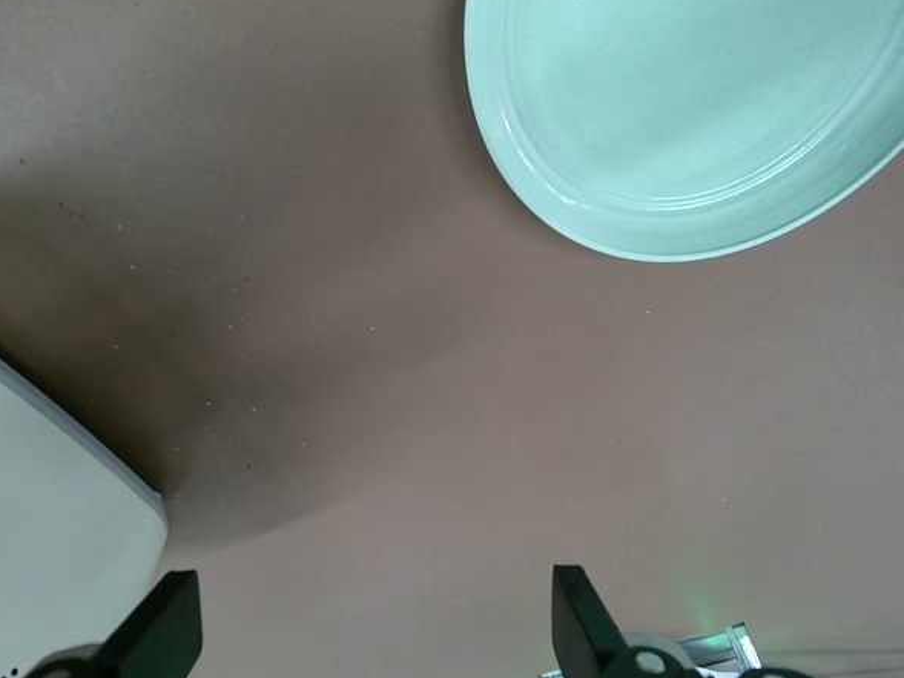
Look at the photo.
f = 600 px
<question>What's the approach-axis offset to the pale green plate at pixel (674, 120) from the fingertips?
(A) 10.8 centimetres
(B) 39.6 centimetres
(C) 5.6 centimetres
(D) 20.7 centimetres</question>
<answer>A</answer>
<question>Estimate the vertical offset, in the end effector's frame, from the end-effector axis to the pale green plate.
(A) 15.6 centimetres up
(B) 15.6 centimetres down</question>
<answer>A</answer>
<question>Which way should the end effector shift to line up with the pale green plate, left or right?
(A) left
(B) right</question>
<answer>B</answer>
